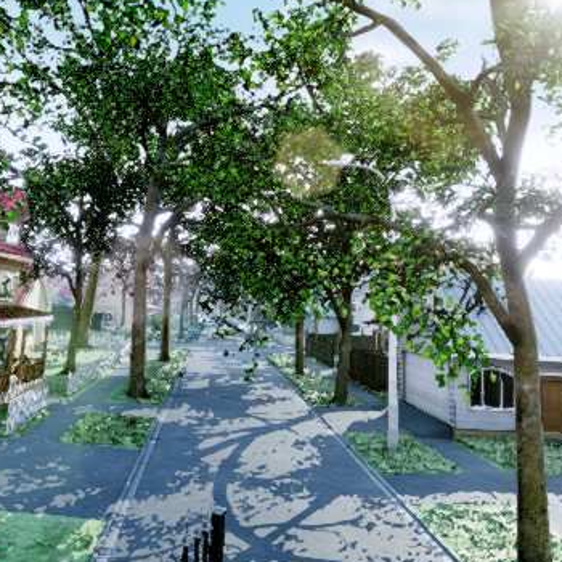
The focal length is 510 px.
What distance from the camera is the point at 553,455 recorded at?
19.3 m

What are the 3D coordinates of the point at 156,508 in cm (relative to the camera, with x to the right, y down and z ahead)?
(-298, 521, 1264)

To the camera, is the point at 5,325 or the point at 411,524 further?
the point at 5,325

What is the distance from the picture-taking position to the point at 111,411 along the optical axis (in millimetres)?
21733

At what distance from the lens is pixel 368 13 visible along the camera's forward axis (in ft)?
30.6

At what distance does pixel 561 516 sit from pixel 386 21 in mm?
12406

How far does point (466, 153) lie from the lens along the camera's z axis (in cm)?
1297

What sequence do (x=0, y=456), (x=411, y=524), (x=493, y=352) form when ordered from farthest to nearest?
(x=493, y=352) > (x=0, y=456) > (x=411, y=524)

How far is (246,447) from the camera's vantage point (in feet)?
60.2

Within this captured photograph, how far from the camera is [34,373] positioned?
24.4 meters

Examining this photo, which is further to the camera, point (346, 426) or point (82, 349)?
point (82, 349)

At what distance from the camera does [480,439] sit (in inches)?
830

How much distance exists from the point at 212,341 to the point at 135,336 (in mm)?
39830

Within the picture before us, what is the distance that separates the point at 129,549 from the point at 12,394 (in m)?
13.5

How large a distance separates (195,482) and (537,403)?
8699 mm

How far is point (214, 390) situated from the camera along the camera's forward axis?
29043mm

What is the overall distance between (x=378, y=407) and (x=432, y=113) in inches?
674

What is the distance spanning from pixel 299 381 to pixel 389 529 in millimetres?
21443

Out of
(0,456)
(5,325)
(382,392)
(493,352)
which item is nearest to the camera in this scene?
(0,456)

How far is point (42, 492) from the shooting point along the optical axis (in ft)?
41.7

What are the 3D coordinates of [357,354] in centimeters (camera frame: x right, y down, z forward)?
(484, 454, 3535)

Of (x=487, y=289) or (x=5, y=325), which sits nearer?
(x=487, y=289)

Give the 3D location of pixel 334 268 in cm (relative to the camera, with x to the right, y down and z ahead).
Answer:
(91, -27, 925)
